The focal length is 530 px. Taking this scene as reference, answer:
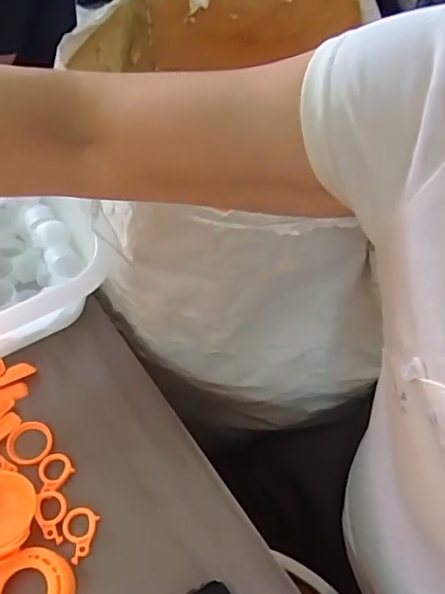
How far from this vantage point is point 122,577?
36.1 centimetres

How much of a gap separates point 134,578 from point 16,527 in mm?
89

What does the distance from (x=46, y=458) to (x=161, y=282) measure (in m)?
0.165

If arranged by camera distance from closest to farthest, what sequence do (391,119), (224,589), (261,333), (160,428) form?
(391,119) < (224,589) < (160,428) < (261,333)

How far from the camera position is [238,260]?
0.407m

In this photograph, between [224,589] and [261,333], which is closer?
[224,589]

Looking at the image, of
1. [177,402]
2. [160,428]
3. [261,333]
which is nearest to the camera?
[160,428]

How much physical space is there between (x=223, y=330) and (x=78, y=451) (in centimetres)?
15.5

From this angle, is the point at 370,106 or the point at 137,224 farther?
the point at 137,224

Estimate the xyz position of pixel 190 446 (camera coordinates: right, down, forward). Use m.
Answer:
(-0.026, 0.120, 0.419)

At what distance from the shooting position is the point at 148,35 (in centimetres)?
61.1

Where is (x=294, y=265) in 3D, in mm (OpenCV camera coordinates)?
(59, -26, 441)

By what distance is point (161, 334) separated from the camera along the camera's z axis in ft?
1.540

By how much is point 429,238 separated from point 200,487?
267 mm

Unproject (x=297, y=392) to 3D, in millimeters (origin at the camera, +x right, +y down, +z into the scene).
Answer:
(74, 96, 526)

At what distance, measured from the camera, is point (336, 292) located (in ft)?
1.613

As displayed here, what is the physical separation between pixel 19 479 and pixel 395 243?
0.311 meters

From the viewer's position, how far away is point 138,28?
597 millimetres

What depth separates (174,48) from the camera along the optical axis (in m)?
0.648

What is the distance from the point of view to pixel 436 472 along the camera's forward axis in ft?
0.864

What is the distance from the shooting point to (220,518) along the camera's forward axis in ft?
1.271

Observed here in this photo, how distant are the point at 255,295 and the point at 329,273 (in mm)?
76

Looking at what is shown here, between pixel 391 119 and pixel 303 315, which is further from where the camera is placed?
pixel 303 315
